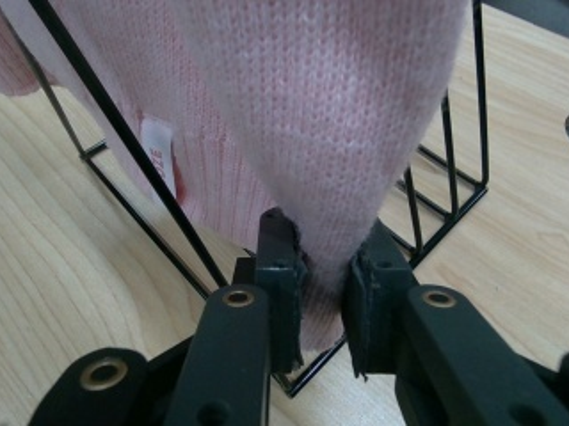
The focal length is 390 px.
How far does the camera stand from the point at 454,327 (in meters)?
0.062

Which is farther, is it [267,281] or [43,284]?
[43,284]

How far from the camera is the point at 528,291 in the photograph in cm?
19.3

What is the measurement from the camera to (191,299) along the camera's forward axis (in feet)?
0.635

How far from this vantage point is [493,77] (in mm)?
281

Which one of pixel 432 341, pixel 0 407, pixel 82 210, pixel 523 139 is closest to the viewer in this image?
pixel 432 341

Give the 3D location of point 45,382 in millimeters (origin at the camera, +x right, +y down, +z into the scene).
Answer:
(-108, 77, 174)

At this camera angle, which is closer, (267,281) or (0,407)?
(267,281)

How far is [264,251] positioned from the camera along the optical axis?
0.274ft

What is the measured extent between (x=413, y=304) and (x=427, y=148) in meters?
0.194

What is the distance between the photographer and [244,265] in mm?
91

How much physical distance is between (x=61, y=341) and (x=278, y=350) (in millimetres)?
152

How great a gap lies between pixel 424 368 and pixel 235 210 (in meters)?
0.104

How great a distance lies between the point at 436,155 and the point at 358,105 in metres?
0.193

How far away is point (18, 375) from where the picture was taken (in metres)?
0.175

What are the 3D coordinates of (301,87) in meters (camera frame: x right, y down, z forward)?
(0.003, -0.021, 0.064)

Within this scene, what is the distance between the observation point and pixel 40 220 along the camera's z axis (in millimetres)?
219

